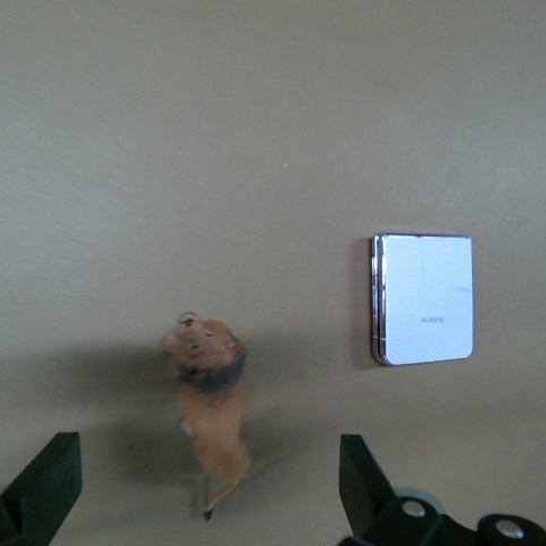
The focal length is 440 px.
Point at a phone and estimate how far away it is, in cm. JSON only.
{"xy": [421, 272], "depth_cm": 29.8}
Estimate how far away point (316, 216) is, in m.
0.288
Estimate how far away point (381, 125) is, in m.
0.301
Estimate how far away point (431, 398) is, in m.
0.312
